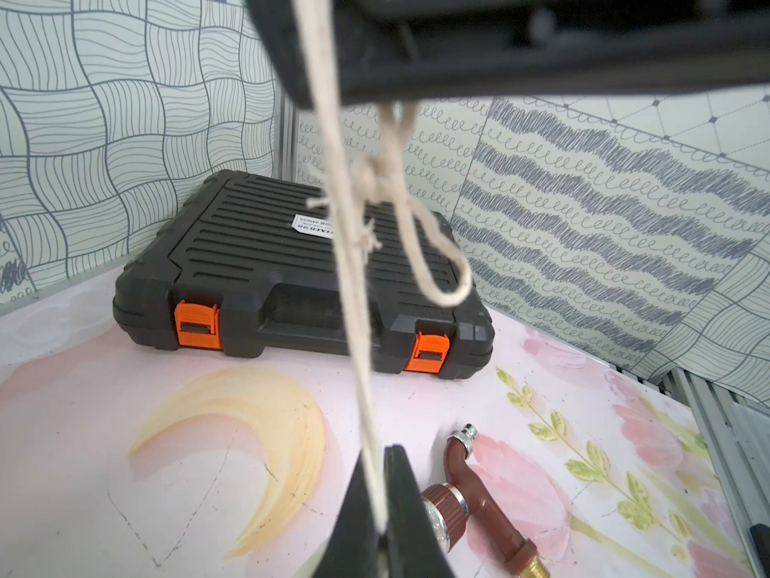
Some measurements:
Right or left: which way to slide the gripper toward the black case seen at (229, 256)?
left
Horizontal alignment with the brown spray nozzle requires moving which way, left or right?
right
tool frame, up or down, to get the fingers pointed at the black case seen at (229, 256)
down
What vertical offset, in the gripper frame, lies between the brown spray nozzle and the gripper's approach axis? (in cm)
down 16.5 centimetres
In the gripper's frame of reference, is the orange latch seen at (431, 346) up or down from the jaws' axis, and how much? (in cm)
down 11.7 centimetres
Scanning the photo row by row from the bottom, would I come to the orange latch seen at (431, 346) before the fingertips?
no
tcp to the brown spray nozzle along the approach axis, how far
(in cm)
8.9 centimetres
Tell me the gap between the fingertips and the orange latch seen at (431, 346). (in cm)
24.2 centimetres
